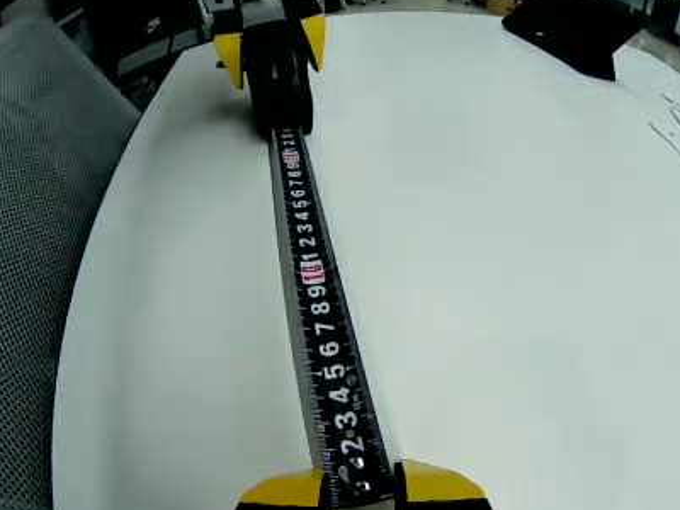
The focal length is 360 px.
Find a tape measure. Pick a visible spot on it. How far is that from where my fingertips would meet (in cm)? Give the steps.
Where the fingertips would meet: pixel (363, 464), depth ≈ 12.5 cm
Tape measure: pixel (335, 400), depth ≈ 13.5 cm
Ahead = object depth - fingertip depth = 13.5 - 12.5 = 1.0 cm
Right of the fingertips ≈ -1.1 cm
Down from the fingertips ≈ -2.3 cm
Straight-line distance = sqrt(ahead^2 + right^2 + down^2) = sqrt(1.0^2 + (-1.1)^2 + (-2.3)^2) = 2.7 cm
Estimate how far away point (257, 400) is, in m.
0.146
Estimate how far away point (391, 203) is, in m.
0.206
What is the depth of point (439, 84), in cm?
30.3
